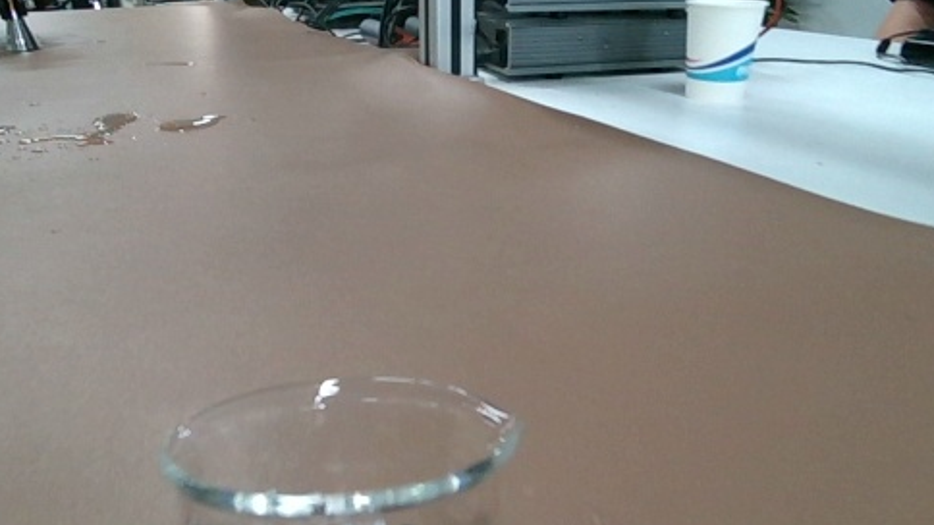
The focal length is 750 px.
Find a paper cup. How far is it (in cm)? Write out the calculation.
Pixel: (724, 26)
Endpoints: (686, 50), (753, 50)
Size in pixels = 753 - 686 = 67 px
Real size: about 5.7 cm
Distance = focal length * real size / size in pixels = 750 * 5.7 / 67 = 63.8 cm
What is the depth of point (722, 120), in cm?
60.2
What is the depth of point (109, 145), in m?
0.513
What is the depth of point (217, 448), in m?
0.129
